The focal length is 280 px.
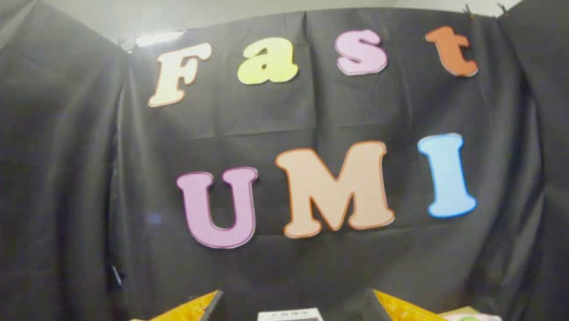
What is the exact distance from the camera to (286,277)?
0.888 metres

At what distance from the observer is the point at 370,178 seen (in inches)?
36.31

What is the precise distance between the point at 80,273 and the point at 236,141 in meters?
0.865

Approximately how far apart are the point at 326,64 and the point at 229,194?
2.235 feet

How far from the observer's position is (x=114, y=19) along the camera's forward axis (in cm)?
229.3

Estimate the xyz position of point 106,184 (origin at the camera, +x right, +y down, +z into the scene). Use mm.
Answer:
(-766, 101, 1051)

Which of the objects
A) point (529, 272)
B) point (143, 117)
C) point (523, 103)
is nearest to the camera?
point (529, 272)

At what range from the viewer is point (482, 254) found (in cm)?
76.1

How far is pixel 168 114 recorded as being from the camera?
114.6 centimetres

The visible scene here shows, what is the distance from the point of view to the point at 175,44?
1.271m

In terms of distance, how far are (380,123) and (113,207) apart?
1.128 metres

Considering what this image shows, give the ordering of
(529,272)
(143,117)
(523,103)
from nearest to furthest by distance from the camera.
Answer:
(529,272), (523,103), (143,117)

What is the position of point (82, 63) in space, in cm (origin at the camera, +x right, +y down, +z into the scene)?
(-93.5, -54.1, 100.3)

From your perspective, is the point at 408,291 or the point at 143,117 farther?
the point at 143,117

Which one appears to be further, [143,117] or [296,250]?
[143,117]

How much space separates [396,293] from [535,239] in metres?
0.605

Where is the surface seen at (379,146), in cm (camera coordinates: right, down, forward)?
(32.5, -5.9, 94.6)

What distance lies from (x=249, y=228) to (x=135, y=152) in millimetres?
627

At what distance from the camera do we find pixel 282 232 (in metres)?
0.931

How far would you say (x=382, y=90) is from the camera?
1004 mm

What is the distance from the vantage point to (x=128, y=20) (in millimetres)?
2377

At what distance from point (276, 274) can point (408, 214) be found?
50.4cm
